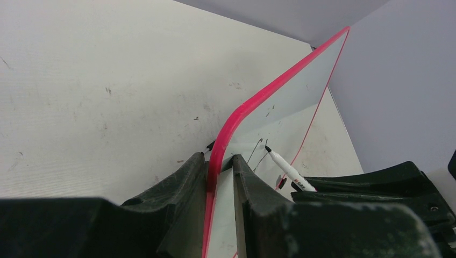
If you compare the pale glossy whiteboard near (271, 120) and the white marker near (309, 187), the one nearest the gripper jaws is the pale glossy whiteboard.
